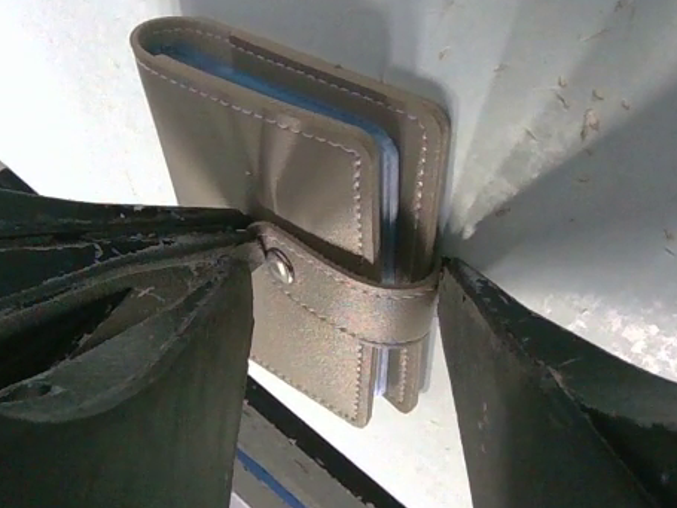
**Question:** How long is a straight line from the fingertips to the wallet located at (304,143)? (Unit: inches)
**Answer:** approximately 1.5in

